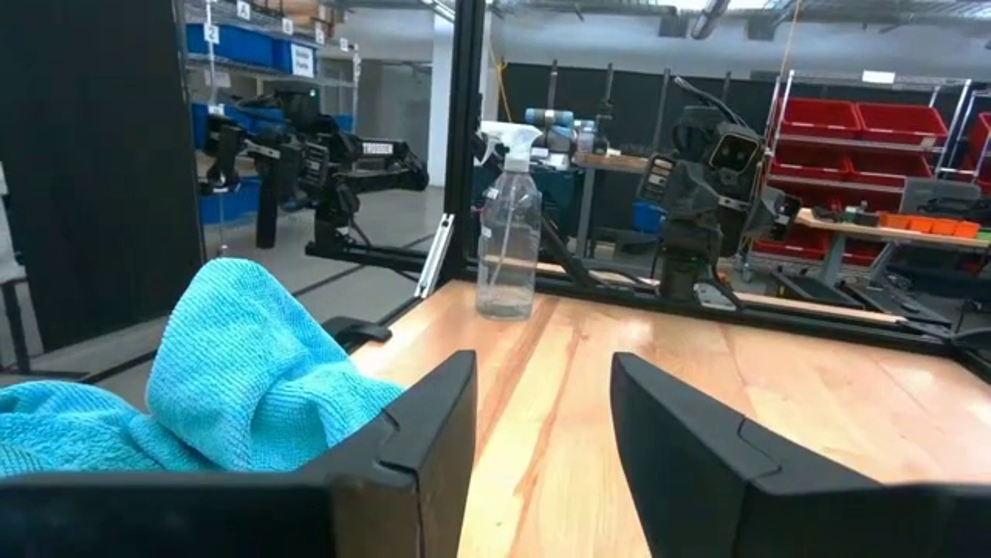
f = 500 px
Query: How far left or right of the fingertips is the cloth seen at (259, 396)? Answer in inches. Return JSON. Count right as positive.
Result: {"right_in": -4.0}
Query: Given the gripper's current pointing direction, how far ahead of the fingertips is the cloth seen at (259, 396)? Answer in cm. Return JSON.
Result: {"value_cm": 6.6}
